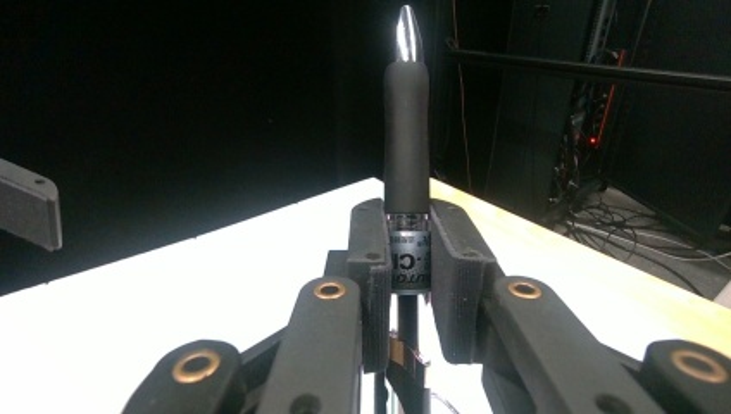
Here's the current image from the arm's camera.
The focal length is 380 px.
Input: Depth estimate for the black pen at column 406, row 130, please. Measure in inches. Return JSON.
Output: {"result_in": 4.5}
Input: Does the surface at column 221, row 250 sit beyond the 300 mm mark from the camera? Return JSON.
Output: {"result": true}
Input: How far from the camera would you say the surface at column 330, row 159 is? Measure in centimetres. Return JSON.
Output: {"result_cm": 118.1}
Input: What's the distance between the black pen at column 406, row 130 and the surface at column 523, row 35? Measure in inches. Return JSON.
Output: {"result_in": 55.0}
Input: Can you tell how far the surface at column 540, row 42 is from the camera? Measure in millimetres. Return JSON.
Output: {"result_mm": 1269}
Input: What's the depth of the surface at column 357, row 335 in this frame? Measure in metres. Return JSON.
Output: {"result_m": 0.061}
